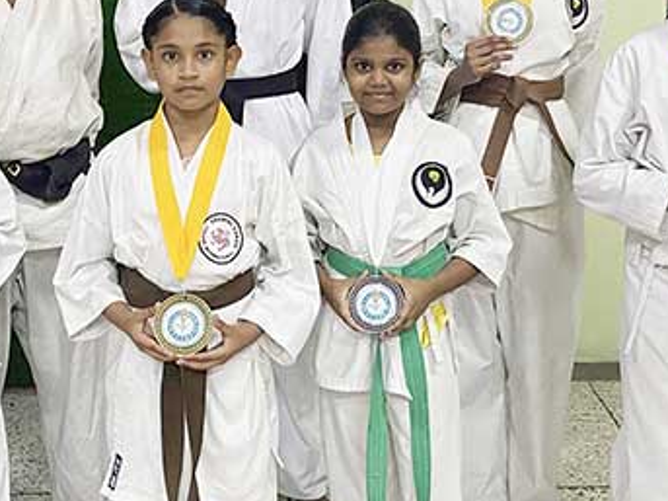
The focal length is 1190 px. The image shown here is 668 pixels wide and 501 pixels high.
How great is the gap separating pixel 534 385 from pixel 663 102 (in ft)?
2.90

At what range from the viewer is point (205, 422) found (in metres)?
2.26

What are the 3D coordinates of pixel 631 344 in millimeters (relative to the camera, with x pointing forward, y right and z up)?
(2389, 590, -185)

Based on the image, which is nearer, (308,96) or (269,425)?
(269,425)

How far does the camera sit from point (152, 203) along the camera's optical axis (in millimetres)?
2211

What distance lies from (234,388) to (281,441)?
2.62ft

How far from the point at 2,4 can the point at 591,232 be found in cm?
232

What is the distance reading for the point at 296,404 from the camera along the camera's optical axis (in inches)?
116

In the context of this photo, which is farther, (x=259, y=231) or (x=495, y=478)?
(x=495, y=478)

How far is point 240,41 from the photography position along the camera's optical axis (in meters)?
2.85

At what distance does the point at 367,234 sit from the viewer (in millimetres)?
2315

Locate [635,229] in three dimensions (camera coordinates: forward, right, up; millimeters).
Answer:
(2336, 585, 42)

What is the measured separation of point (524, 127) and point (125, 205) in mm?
1013

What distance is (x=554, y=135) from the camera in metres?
2.79

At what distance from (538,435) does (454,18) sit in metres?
1.03

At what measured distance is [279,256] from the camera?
7.43 feet

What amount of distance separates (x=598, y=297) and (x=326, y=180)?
85.6 inches

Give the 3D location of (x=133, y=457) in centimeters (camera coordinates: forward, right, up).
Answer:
(227, -38, -40)

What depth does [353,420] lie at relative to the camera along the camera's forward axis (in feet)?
7.74

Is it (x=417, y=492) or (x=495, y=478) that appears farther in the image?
(x=495, y=478)

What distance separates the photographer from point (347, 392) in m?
2.34
